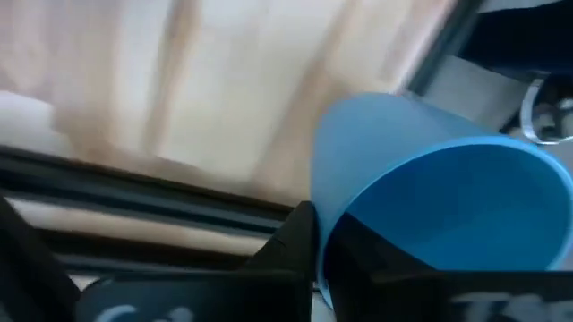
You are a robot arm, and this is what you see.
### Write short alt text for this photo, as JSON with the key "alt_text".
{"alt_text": "Blurry close-up from a gripper camera of a blue cup tipped on its side, with dark gripper parts along the bottom edge."}

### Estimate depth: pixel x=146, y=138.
7.0 inches

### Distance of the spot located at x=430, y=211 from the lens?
5.2 inches

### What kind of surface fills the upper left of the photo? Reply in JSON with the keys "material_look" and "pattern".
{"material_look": "light wood", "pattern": "streaks of paler and browner tones"}

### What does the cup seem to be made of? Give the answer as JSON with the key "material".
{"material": "plastic"}

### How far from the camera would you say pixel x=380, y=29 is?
7.0 inches

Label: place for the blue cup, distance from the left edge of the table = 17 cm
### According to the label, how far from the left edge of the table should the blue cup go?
17 cm

